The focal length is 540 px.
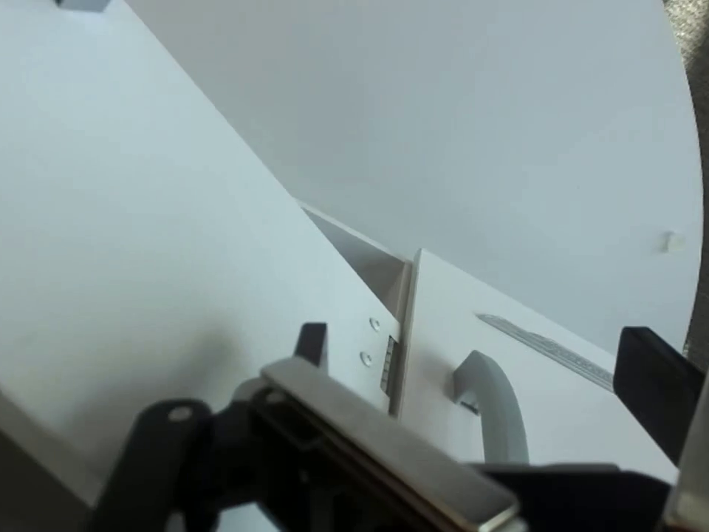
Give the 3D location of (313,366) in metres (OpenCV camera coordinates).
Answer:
(-0.009, 0.022, 0.118)

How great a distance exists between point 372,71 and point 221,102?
105 mm

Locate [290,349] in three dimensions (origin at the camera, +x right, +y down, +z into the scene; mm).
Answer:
(-22, 29, 192)

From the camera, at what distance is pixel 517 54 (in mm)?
366

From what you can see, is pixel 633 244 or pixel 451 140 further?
pixel 633 244

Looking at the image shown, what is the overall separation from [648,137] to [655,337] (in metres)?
0.295

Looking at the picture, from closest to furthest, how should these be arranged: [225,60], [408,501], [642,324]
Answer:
[408,501], [225,60], [642,324]

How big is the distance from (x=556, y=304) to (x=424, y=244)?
0.404ft

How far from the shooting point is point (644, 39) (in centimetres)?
36.6

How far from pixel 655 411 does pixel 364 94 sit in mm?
290

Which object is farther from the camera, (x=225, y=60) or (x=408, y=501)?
(x=225, y=60)

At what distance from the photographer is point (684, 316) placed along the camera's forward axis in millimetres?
440

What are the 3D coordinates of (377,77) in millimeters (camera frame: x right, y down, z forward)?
(16, -129, 369)

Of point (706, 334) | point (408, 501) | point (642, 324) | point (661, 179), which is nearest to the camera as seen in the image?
point (408, 501)

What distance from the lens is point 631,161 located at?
39.4cm

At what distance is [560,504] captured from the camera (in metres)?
0.081

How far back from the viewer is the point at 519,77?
0.371 meters

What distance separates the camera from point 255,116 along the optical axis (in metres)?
0.375

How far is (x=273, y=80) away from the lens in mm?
369

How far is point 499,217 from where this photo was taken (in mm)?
405

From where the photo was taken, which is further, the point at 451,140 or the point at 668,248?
the point at 668,248

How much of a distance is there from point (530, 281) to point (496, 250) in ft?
0.131

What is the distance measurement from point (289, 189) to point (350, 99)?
0.076 metres
